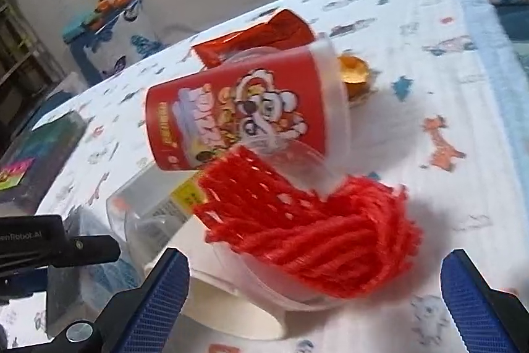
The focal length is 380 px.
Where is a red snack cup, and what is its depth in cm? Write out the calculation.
Pixel: (244, 116)
Edge pixels: (147, 137), (346, 95)
Apparent span = √((346 − 147)² + (137 − 95)²) = 203 px
Physical span ≈ 11.7 cm
Distance from the camera = focal length × physical span ÷ apparent span = 380 × 11.7 ÷ 203 = 21.9 cm
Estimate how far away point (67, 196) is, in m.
0.43
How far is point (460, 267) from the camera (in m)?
0.10
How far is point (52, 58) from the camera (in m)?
1.75
